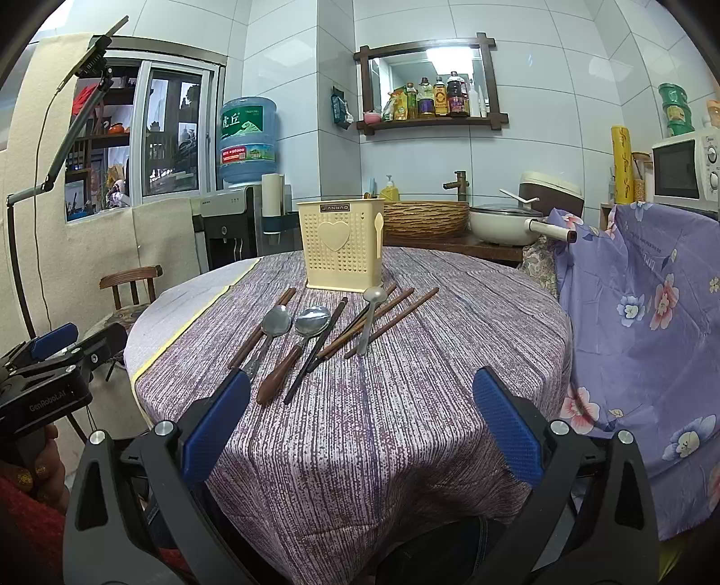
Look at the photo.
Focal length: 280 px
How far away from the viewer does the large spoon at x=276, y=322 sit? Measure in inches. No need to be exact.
The camera is 13 inches from the large spoon at x=276, y=322.
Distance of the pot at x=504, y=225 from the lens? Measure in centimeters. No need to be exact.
Maybe 79 centimeters.
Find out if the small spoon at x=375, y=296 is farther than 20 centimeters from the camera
Yes
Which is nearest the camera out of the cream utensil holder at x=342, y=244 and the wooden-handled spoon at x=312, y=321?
Looks like the wooden-handled spoon.
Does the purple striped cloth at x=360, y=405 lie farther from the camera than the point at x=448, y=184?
No
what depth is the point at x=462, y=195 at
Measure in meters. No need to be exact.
Around 1.16 meters.
